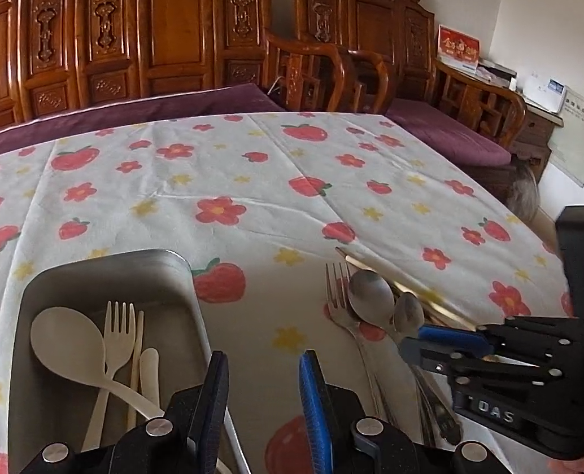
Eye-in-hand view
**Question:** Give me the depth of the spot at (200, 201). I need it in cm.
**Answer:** 38.5 cm.

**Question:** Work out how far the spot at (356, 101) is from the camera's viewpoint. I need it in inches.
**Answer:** 37.0 in.

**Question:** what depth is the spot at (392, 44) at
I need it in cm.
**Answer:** 133.6 cm.

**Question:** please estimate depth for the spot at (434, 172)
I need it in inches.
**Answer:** 21.4 in.

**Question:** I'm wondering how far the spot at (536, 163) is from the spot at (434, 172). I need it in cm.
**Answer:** 140.4 cm.

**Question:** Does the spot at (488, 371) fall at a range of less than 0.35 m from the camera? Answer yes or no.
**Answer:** Yes.

